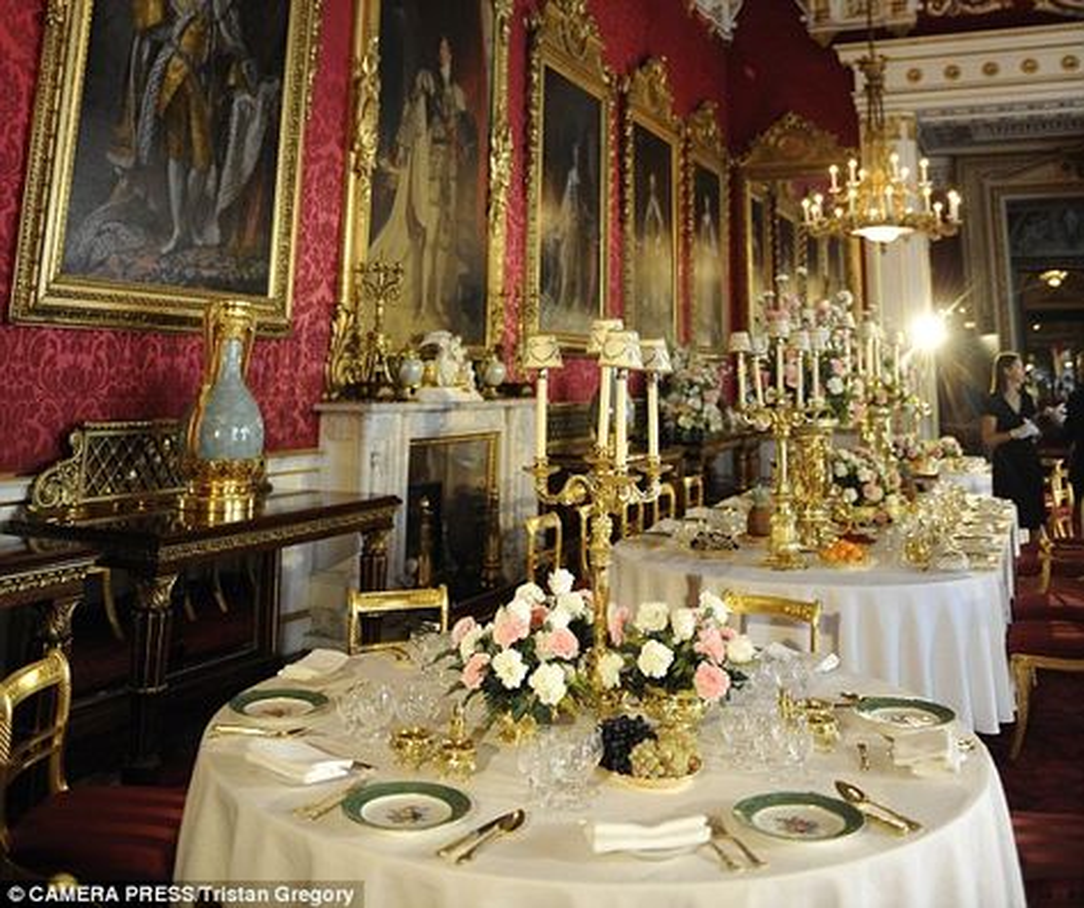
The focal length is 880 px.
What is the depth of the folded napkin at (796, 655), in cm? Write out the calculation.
Edge pixels: (762, 649), (839, 665)
Actual size: about 21.8 cm
Size in pixels = sqrt((839 - 762)^2 + (665 - 649)^2) = 79 px
Distance = focal length * actual size / size in pixels = 880 * 21.8 / 79 = 242.8 cm
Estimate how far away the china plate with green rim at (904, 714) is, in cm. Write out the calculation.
Edge pixels: (854, 709), (955, 715)
Actual size: about 24.3 cm
Size in pixels = sqrt((955 - 854)^2 + (715 - 709)^2) = 101 px
Distance = focal length * actual size / size in pixels = 880 * 24.3 / 101 = 211.7 cm
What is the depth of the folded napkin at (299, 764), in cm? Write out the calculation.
Edge pixels: (247, 743), (348, 776)
Actual size: about 21.2 cm
Size in pixels = sqrt((348 - 247)^2 + (776 - 743)^2) = 106 px
Distance = focal length * actual size / size in pixels = 880 * 21.2 / 106 = 176.0 cm
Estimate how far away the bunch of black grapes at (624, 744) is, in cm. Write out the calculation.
Edge pixels: (627, 714), (627, 775)
Actual size: about 12.2 cm
Size in pixels = 775 - 714 = 61 px
Distance = focal length * actual size / size in pixels = 880 * 12.2 / 61 = 176.0 cm
